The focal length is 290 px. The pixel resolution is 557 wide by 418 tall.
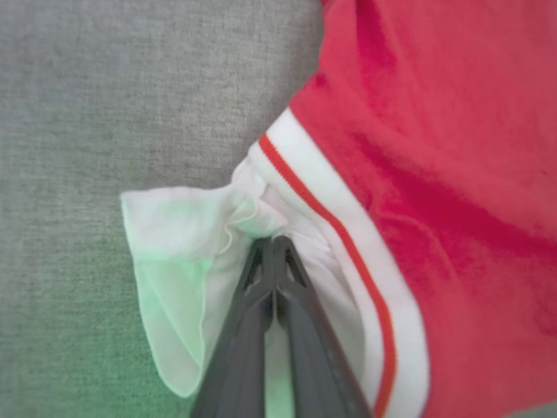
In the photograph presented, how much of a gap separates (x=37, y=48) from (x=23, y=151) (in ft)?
0.11

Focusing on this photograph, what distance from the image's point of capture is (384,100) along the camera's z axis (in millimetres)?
108

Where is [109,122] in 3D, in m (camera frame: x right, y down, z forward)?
(-0.053, -0.027, 0.087)

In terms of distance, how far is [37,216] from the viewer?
0.08m

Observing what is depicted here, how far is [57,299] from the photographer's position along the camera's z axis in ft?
0.28

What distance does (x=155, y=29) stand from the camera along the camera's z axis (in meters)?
0.09

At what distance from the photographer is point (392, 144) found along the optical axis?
9.8cm

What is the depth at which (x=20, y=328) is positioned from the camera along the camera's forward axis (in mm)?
84

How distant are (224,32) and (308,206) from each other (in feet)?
0.22

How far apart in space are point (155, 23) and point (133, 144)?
0.138 ft

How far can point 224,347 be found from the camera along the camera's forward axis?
5.9 centimetres

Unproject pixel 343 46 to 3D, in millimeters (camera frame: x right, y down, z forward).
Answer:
(23, -58, 100)

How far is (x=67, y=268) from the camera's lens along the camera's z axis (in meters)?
0.09

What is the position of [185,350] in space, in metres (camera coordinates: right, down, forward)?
(-0.029, 0.044, 0.088)

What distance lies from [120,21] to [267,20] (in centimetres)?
4.9

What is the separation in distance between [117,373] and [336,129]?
0.350 feet

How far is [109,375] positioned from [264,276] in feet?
0.20

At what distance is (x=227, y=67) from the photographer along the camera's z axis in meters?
0.09
